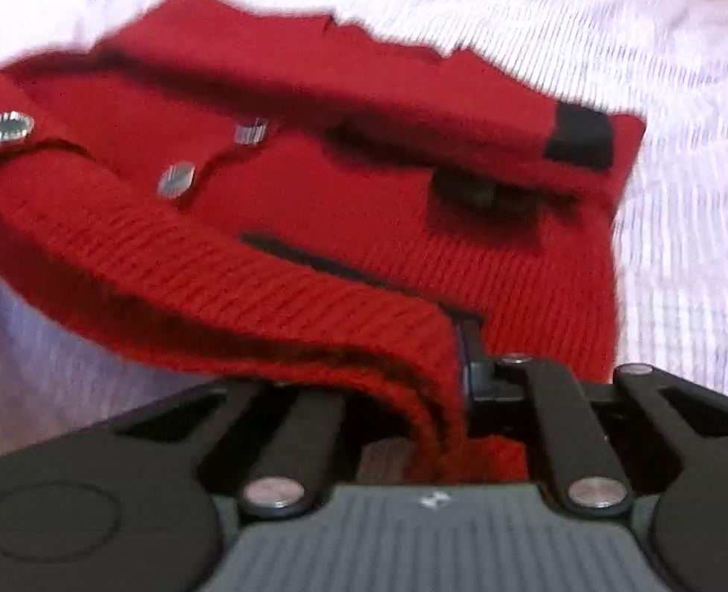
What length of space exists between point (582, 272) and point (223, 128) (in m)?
0.222

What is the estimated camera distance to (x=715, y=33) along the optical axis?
671mm

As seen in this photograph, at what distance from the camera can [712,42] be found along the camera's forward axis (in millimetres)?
619

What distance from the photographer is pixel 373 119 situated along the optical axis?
0.310 m

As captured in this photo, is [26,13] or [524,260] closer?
[524,260]

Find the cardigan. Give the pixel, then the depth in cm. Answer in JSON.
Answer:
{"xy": [294, 218], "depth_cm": 27.3}

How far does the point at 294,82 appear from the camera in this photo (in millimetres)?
320

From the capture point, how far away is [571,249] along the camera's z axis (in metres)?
0.264

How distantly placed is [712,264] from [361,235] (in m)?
0.200

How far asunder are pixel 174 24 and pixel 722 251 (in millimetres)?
426

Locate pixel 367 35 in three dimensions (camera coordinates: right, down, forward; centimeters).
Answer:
(-0.1, -23.6, 46.9)

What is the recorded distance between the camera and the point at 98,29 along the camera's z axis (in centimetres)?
43.5

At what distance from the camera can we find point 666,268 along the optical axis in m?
0.269

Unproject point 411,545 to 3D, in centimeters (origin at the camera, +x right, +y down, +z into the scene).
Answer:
(0.4, 2.6, 5.4)

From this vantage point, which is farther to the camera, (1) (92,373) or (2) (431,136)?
(2) (431,136)

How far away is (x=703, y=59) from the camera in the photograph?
21.85 inches

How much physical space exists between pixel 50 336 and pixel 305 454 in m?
0.188

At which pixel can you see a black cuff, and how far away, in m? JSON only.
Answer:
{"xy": [578, 133], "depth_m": 0.297}

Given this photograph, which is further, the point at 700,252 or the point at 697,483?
the point at 700,252
